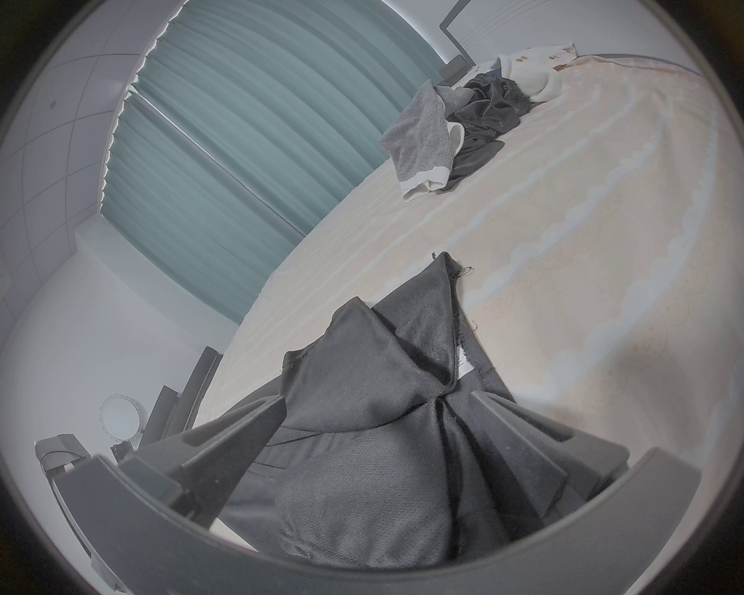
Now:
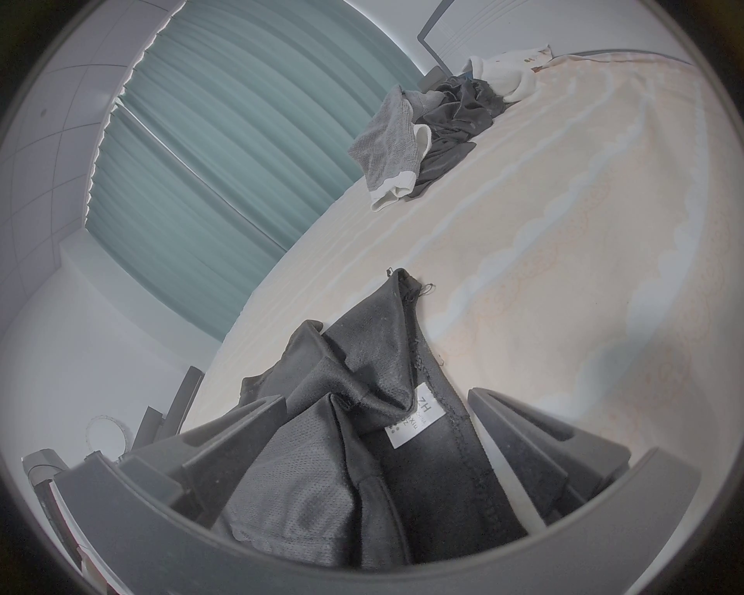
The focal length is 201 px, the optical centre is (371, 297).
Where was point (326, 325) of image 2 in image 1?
[370, 303]
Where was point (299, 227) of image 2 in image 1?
[317, 212]
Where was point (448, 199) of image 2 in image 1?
[481, 196]
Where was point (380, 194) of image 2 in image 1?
[411, 185]
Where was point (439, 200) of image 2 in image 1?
[471, 196]
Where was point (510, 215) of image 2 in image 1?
[537, 216]
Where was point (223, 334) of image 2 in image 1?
[240, 315]
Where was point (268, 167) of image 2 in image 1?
[287, 152]
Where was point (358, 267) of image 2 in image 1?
[395, 252]
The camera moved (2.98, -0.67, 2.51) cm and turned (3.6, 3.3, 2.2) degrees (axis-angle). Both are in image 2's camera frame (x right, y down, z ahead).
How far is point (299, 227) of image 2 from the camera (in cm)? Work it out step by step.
In image 1: (317, 212)
Lens distortion: small
Corrected for the turn = (317, 212) rotated by (-3.6, -3.3, -2.2) degrees = (303, 227)
Shift in x = 303 - 299 = 4 px, too small to triangulate
Depth by eye ≈ 155.6 cm
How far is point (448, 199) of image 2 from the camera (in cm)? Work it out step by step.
In image 1: (481, 196)
Lens distortion: too large to triangulate
Depth by eye ≈ 18.7 cm
